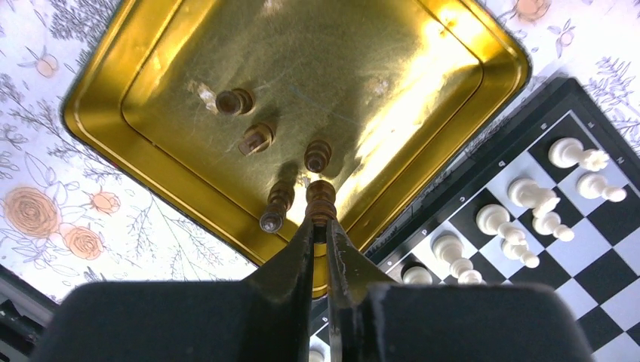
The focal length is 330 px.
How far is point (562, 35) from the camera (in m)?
0.194
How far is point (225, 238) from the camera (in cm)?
18.2
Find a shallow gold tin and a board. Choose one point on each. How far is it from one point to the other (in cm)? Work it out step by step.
Shallow gold tin: pixel (379, 75), depth ≈ 19.8 cm
Board: pixel (589, 265), depth ≈ 21.9 cm
Difference across the image ≈ 19.0 cm
Depth difference = 21.9 - 19.8 = 2.1 cm
Total distance = √(difference across the image² + depth difference²) = √(19.0² + 2.1²) = 19.1 cm
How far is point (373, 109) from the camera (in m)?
0.204
